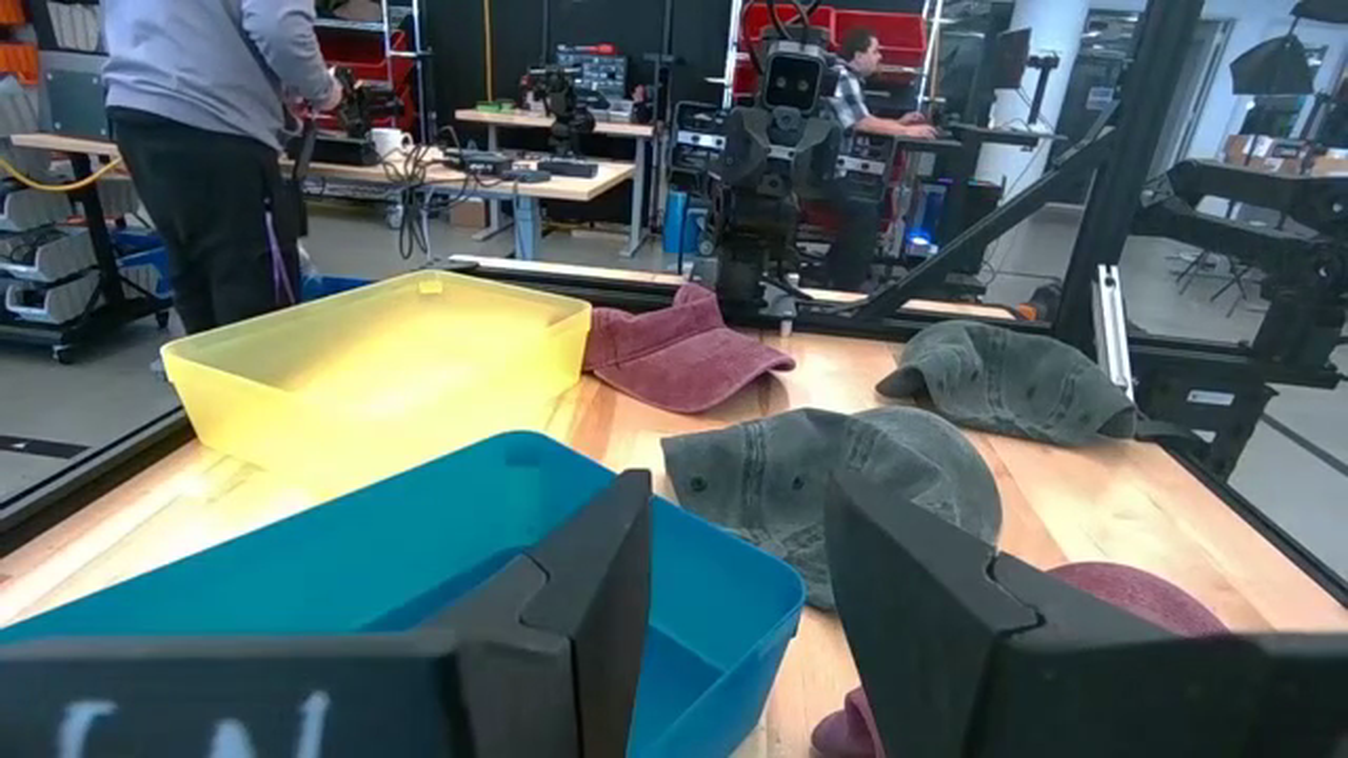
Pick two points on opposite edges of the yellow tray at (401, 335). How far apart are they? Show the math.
Actual span ≈ 27.9 cm
Edge pixels: (199, 434), (588, 322)
Span in the image = √((588 - 199)² + (434 - 322)²) = 405 px
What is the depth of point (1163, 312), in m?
0.829
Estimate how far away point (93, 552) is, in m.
0.353
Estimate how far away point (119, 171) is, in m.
2.377
